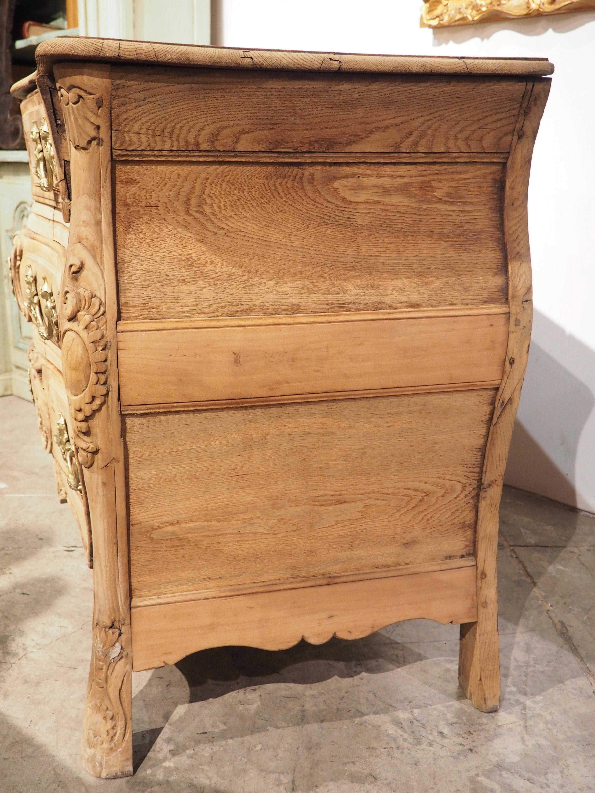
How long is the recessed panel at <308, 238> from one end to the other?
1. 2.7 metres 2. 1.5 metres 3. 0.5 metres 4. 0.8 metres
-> 3
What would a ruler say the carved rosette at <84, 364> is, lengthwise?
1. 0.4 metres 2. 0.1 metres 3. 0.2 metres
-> 3
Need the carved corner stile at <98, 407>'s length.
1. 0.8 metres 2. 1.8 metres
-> 1
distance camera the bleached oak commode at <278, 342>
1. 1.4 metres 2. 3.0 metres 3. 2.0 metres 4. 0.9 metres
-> 1
